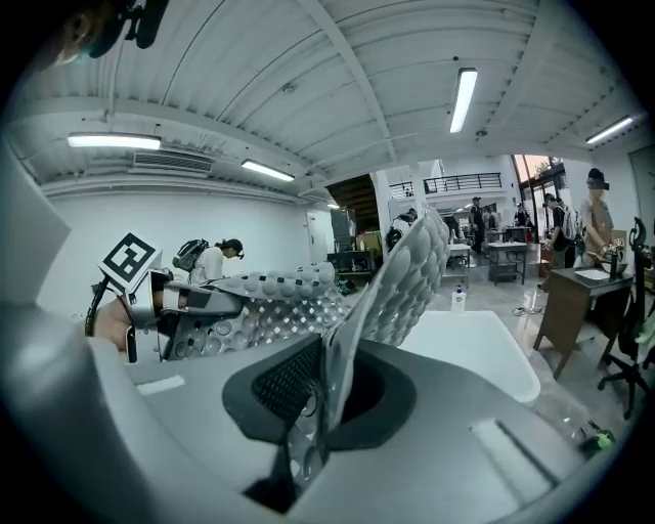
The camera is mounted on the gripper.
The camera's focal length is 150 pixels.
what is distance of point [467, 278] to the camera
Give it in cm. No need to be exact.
The depth is 249 cm.
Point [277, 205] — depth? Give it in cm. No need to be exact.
About 412 cm from the camera.
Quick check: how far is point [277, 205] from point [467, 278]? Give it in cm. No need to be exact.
Around 492 cm.
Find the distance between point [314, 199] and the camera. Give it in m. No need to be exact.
Looks like 4.57 m.
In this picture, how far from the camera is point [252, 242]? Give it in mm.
Maybe 3487 mm.
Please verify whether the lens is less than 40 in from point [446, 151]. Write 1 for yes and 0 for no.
0
